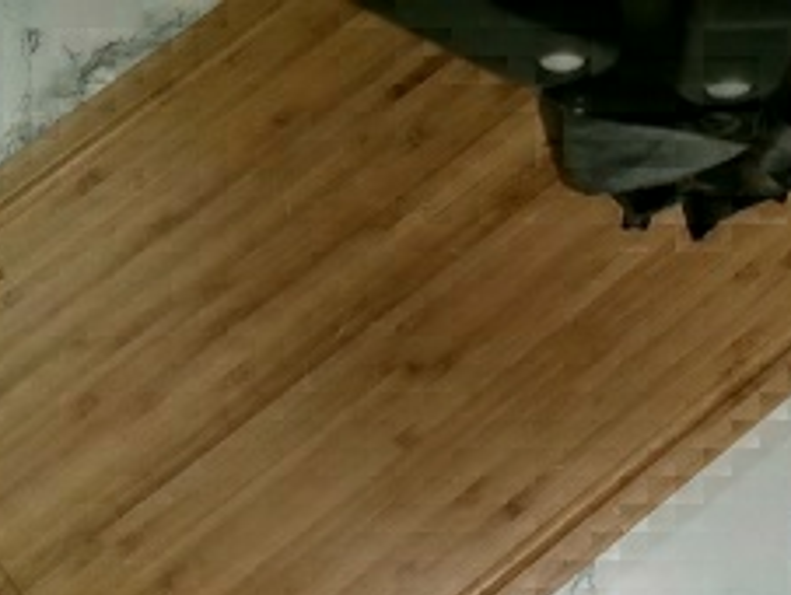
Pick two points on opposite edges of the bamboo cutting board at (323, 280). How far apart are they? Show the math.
True span ≈ 29.1 cm
Endpoints: (143, 64), (569, 575)
Apparent span = √((569 - 143)² + (575 - 64)²) = 665 px
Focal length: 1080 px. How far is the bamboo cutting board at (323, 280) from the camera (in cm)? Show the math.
Distance = focal length × true span / apparent span = 1080 × 29.1 / 665 = 47.3 cm
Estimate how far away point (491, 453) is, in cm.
44.7
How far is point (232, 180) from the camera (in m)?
0.470
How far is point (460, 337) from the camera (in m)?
0.455
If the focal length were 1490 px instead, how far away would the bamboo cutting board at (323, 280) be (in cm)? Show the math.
Distance = focal length × true span / apparent span = 1490 × 29.1 / 665 = 65.2 cm
